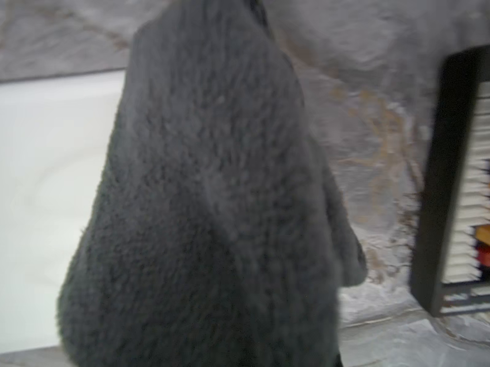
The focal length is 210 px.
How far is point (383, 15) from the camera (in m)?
0.099
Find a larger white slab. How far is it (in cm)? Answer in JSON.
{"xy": [38, 125], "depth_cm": 10.4}
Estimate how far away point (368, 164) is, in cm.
12.0
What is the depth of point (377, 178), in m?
0.123
